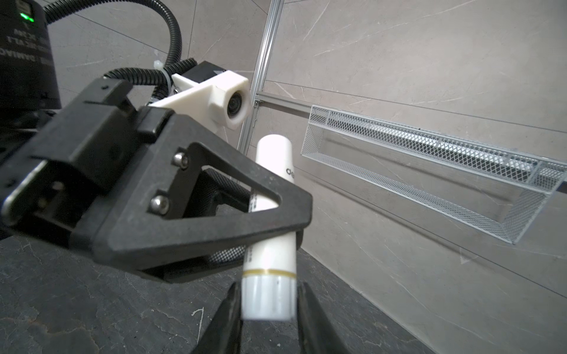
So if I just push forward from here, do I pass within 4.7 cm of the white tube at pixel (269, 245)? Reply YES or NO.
YES.
